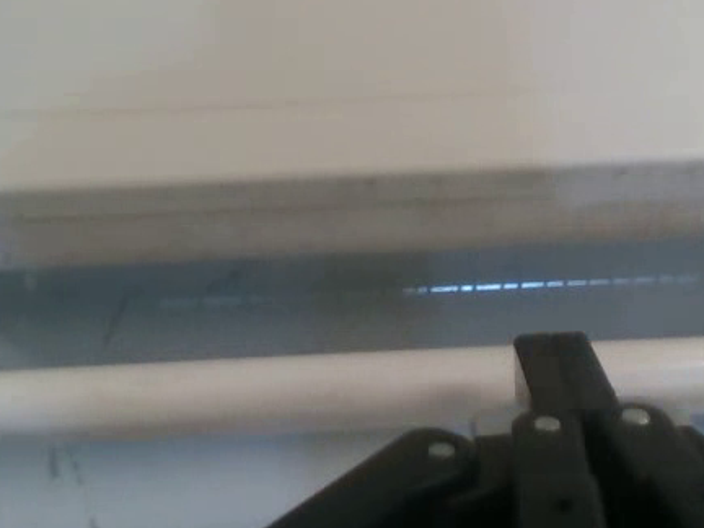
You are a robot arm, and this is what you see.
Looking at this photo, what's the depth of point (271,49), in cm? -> It's 25.3 cm away.
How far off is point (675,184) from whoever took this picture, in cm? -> 24.8 cm.
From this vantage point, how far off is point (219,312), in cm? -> It's about 54.1 cm away.
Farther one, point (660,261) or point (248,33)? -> I'd go with point (660,261).
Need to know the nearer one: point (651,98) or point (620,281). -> Pretty sure it's point (651,98).
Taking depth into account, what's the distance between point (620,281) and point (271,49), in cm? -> The distance is about 33.7 cm.
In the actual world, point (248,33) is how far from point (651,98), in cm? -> It's about 10.4 cm.
